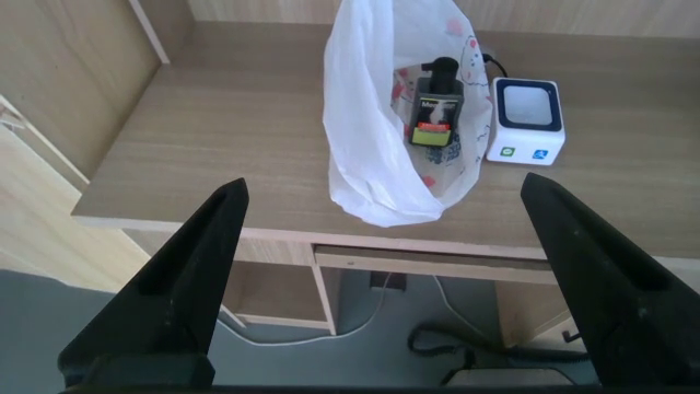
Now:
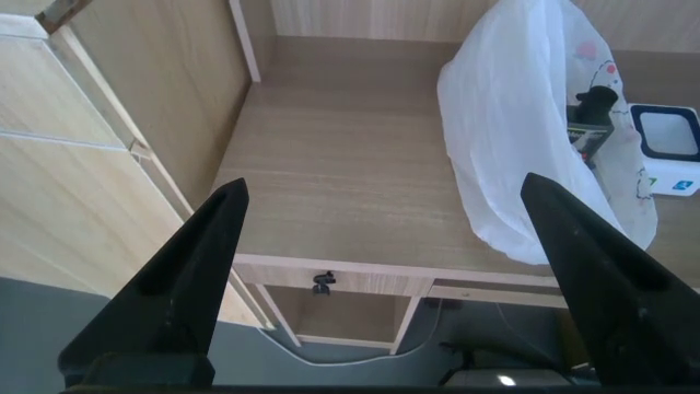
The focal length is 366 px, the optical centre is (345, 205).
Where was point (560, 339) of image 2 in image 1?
[499, 320]
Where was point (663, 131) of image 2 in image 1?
[525, 103]
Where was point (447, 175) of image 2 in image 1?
[326, 147]
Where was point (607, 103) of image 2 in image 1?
[453, 74]
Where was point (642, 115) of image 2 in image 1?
[506, 88]
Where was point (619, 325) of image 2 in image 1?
on the gripper
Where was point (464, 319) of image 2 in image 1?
[407, 301]
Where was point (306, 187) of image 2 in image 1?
[191, 159]
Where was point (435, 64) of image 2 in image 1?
hidden
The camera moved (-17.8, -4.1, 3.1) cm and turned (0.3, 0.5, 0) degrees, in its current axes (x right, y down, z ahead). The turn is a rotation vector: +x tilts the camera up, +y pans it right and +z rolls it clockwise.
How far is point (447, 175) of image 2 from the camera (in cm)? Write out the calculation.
Match in image 1: (326, 147)
Lens distortion: small
With the camera's turn undone = (326, 147) rotated by (-0.3, -0.5, 0) degrees = (323, 149)
Disparity in x = 323 - 447 = -124 px
Pixels from centre = 323 - 345 = -22 px
Depth = (focal length * move right - pixels from centre * move ahead) / disparity = (366 * (-17.8) - (-22) * 3.1) / (-124) = (-6514.8 - (-68.2)) / (-124) = -6446.6 / (-124) = 52.0 cm
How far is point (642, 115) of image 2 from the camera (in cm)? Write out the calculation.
Match in image 1: (506, 88)
Lens distortion: small
With the camera's turn undone = (506, 88) rotated by (-0.3, -0.5, 0) degrees = (502, 91)
Disparity in x = 502 - 642 = -140 px
Pixels from centre = 502 - 345 = 157 px
Depth = (focal length * move right - pixels from centre * move ahead) / disparity = (366 * (-17.8) - 157 * 3.1) / (-140) = (-6514.8 - 486.7) / (-140) = -7001.5 / (-140) = 50.0 cm
